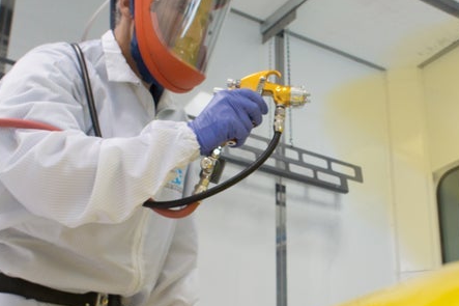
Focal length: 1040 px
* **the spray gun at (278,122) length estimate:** 0.28 metres.
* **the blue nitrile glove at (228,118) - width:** 0.09 metres.
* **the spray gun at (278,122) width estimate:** 0.15 metres.
